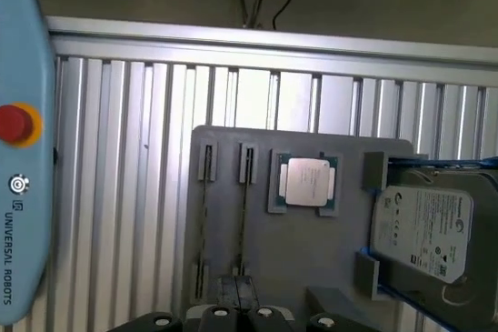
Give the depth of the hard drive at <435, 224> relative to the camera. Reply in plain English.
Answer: Relative to the camera, the hard drive at <435, 224> sits at a depth of 24.2 centimeters.
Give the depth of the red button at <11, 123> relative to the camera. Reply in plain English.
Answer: Relative to the camera, the red button at <11, 123> sits at a depth of 27.7 centimeters.
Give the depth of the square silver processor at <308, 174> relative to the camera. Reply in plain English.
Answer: Relative to the camera, the square silver processor at <308, 174> sits at a depth of 31.9 centimeters.
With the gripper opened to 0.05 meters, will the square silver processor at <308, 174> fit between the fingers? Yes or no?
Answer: yes
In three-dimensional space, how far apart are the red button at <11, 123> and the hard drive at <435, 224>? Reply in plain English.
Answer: Between the red button at <11, 123> and the hard drive at <435, 224>, the distance is 32.0 centimeters.
